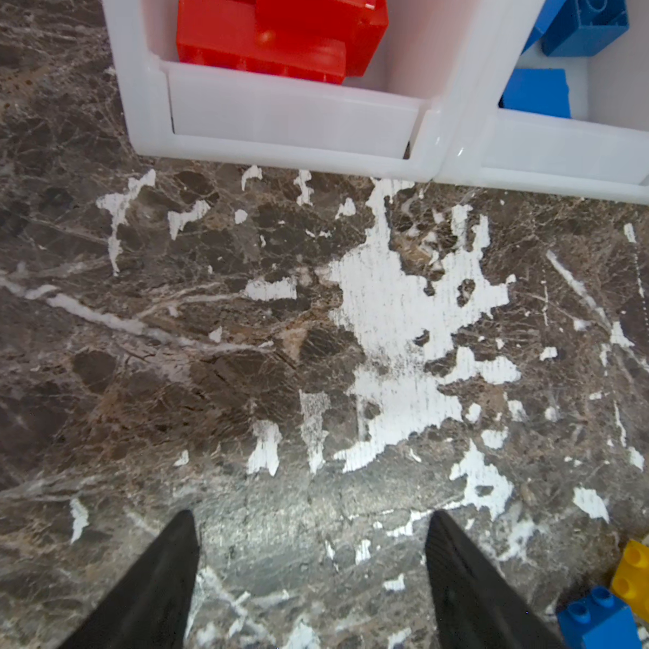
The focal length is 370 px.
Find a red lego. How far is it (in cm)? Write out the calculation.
Position in the image: (220, 39)
Endpoints: (177, 26), (345, 50)
Size in the image = sqrt((345 - 177)^2 + (50 - 26)^2) = 170 px
Actual size: about 6.2 cm
Distance = focal length * actual size / size in the image = 370 * 6.2 / 170 = 13.5 cm
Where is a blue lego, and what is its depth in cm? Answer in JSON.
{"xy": [598, 625], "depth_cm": 18.3}
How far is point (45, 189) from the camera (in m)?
0.151
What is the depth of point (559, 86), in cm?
18.1
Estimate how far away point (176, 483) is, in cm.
15.9
